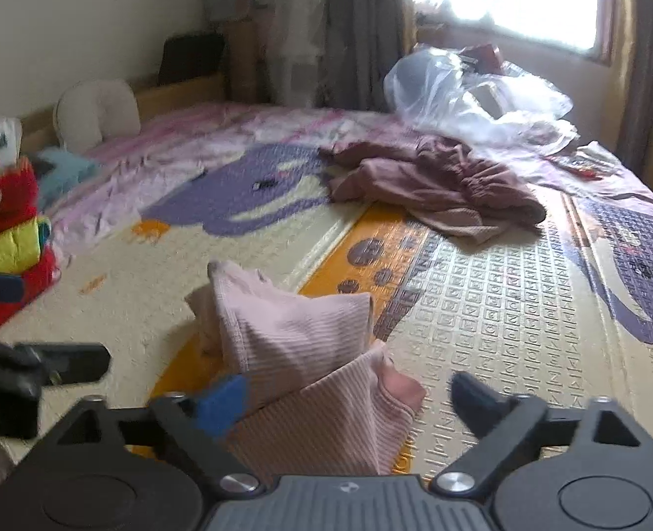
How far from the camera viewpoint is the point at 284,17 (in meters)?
1.487

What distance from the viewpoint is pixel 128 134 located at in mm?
1244

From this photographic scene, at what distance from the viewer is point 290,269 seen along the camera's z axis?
0.481 meters

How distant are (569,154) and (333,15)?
1.272 meters

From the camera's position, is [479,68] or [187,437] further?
[479,68]

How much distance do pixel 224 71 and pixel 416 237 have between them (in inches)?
67.47

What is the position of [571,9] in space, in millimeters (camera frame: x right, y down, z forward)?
(1337, -1487, 1353)

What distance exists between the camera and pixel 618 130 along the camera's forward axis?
1353mm

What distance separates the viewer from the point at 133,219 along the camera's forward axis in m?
0.636

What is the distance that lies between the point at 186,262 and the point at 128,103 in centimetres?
112.7

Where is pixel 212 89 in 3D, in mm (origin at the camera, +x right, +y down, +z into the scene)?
(-603, -924, 1713)

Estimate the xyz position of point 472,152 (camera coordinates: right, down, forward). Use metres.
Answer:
(0.293, -0.233, 0.685)

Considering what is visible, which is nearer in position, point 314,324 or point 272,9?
point 314,324

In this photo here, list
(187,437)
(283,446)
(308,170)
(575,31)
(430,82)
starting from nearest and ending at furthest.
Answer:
(187,437) < (283,446) < (308,170) < (430,82) < (575,31)

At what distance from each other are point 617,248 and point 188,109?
1.699m

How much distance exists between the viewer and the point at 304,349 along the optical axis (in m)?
0.239

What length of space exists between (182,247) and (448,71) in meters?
1.086

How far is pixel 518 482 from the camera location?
50 mm

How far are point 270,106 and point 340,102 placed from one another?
0.351 m

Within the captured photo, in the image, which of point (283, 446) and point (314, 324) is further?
point (314, 324)

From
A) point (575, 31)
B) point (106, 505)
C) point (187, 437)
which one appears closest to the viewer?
point (106, 505)

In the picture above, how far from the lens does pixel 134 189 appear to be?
0.789 metres

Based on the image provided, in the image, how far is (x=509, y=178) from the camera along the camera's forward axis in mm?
580
